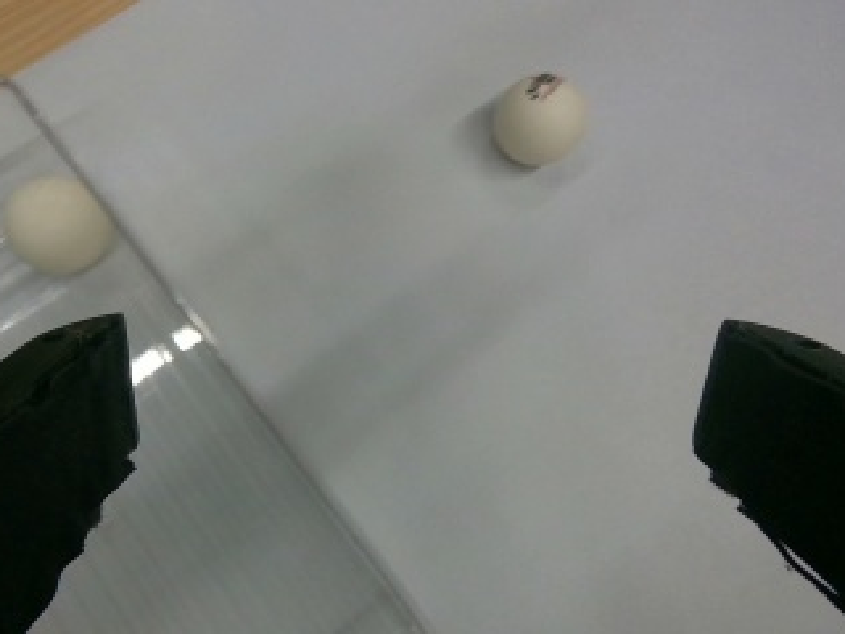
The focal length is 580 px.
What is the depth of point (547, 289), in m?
0.261
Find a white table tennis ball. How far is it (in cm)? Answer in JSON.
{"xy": [542, 106], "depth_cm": 24.2}
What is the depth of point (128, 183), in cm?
26.8
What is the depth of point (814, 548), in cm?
6.9
